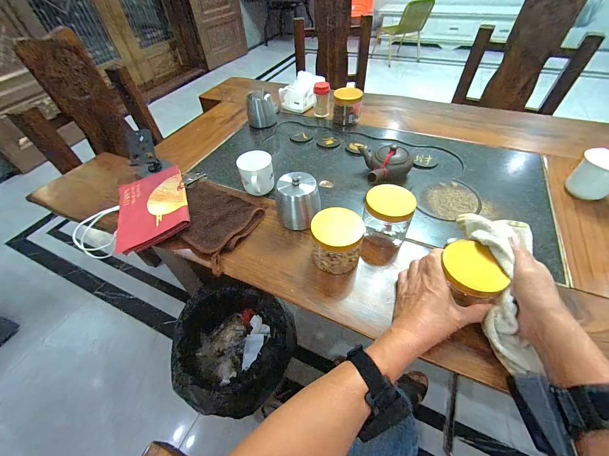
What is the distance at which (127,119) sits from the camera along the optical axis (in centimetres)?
109.0

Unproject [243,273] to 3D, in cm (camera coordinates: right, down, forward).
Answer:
(-10.4, 7.8, 44.8)

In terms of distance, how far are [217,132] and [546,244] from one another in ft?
2.776

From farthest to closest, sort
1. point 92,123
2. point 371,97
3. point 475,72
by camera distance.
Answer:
1. point 475,72
2. point 92,123
3. point 371,97

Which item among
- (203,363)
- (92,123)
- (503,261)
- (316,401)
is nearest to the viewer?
(316,401)

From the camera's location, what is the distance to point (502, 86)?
1143 millimetres

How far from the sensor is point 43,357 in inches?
39.99

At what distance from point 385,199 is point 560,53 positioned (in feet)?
3.829

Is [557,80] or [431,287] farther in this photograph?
[557,80]

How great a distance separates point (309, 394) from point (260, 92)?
772 mm

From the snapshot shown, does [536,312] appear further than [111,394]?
No

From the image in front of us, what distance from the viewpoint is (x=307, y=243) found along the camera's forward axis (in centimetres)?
49.4

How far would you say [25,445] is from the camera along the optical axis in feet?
2.682

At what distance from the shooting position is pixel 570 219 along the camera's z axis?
49.6cm

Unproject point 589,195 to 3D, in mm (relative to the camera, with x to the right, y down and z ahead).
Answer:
(562, -64, 515)

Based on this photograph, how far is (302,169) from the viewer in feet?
2.217

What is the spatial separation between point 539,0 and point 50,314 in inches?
89.31

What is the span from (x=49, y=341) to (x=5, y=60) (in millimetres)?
1971

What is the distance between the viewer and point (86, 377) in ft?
3.192

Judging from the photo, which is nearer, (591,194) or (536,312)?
(536,312)

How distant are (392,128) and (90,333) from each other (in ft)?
4.558

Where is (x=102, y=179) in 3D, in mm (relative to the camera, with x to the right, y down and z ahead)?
(-546, -132, 706)

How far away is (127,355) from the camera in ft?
3.295
